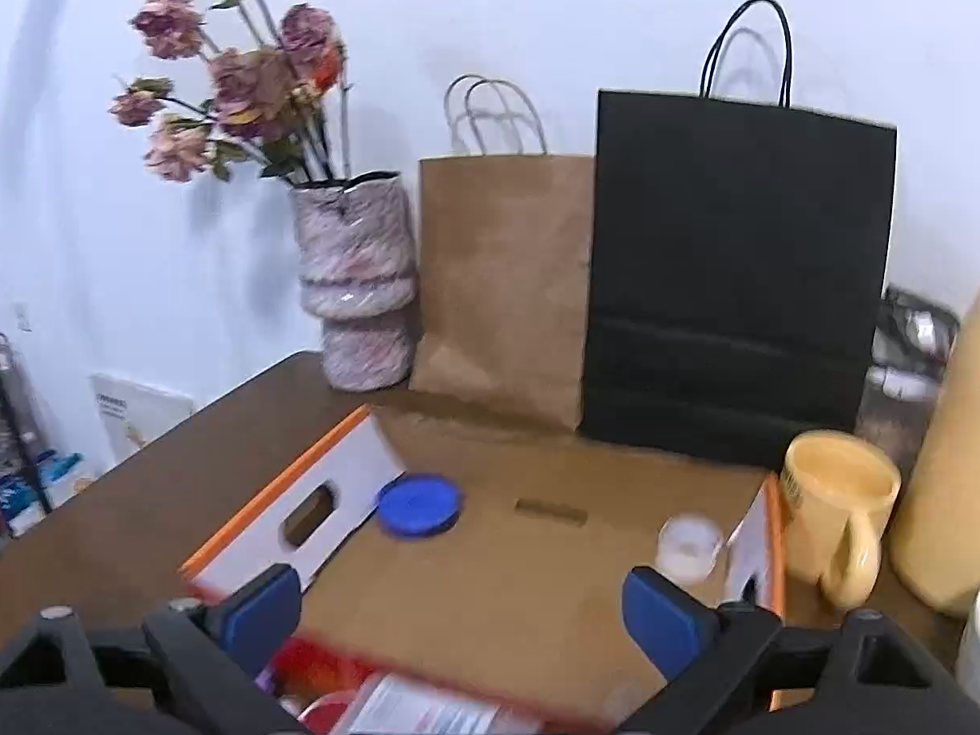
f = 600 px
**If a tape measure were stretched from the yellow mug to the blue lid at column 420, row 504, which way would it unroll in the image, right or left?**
left

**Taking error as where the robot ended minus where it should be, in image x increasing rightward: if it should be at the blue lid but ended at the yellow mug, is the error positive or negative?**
positive

